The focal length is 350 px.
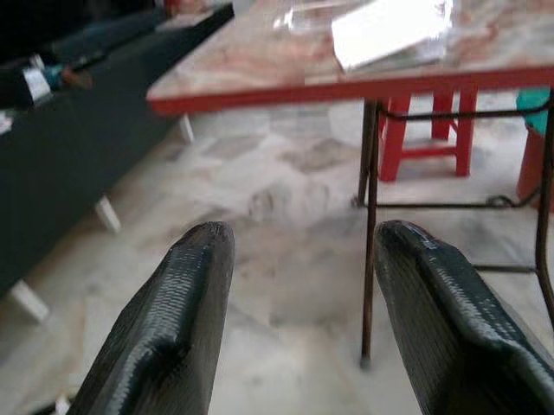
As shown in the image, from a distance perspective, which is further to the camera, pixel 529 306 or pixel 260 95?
pixel 529 306

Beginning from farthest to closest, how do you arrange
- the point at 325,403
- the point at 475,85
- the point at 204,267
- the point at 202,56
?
the point at 325,403
the point at 202,56
the point at 475,85
the point at 204,267

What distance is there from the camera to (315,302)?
0.95 m

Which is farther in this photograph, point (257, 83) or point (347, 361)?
point (347, 361)

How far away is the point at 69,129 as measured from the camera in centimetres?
95.7

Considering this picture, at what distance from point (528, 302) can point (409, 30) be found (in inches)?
33.01

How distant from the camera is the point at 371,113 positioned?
0.75 meters

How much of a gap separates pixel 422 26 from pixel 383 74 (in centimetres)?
5.9

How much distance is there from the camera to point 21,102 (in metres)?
0.87

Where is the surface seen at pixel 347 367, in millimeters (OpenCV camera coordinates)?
(159, 373, 816)

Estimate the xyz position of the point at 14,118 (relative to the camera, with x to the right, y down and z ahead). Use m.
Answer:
(-0.626, -0.211, 0.833)

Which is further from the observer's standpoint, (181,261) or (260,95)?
(260,95)

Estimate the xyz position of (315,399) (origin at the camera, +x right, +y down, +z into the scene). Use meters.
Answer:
(0.081, 0.426, 0.778)

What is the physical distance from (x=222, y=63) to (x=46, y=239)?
805mm

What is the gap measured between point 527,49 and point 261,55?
232mm

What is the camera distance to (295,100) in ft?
0.99

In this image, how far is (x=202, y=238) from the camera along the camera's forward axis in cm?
7.9

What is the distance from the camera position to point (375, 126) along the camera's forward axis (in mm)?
735

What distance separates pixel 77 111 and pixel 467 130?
121.8cm

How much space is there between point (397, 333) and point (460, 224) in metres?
1.13

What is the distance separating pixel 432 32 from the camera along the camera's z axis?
284mm

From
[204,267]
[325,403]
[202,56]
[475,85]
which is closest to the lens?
[204,267]

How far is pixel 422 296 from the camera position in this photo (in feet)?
0.23
